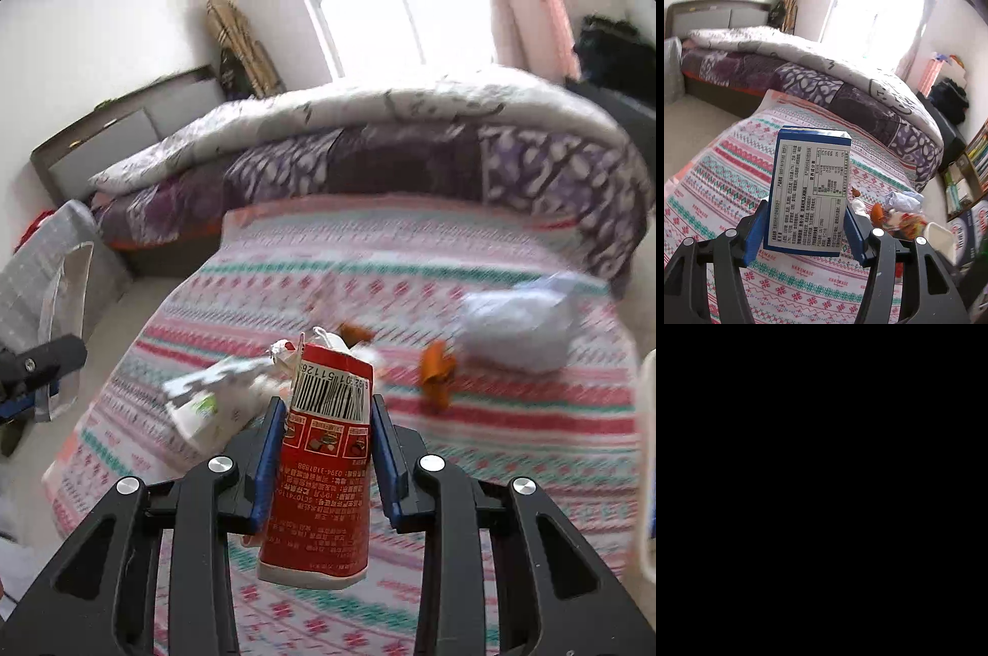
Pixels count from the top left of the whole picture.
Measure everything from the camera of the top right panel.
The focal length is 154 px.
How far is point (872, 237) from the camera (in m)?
0.072
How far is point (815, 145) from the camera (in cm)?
11.1
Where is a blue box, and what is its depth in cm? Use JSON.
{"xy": [808, 192], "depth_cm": 10.5}
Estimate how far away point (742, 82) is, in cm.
59.2
